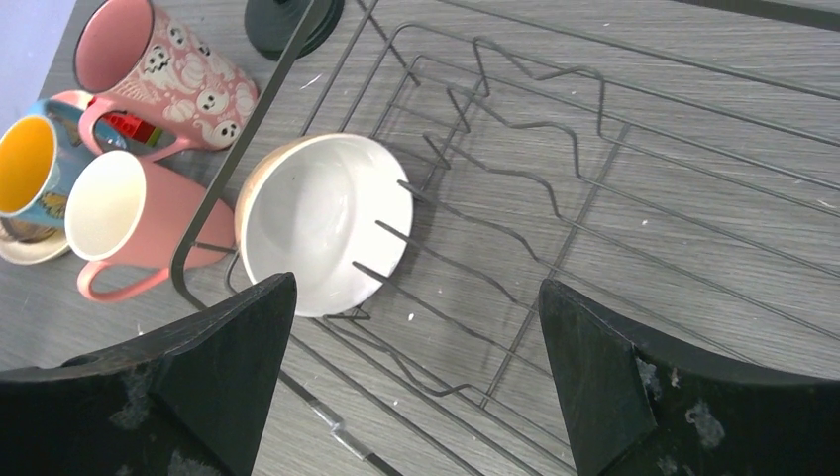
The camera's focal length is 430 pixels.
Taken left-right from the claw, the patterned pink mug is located 19.9 cm left.
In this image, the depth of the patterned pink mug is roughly 32.1 cm.
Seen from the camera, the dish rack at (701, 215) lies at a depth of 26.9 cm.
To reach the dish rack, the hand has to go right.
